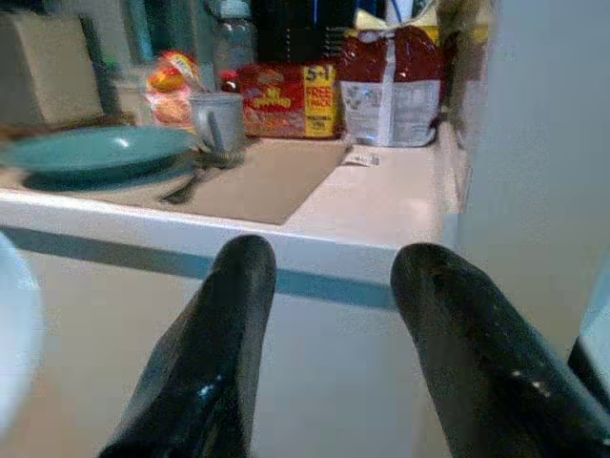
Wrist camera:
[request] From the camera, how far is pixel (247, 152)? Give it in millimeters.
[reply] 576 mm
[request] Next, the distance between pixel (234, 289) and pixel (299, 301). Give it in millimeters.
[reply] 285 mm
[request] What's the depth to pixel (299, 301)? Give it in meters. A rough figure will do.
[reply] 0.35 m
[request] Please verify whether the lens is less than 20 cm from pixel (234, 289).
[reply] Yes
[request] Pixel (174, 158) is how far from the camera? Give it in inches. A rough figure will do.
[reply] 19 in
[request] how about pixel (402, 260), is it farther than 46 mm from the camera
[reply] Yes
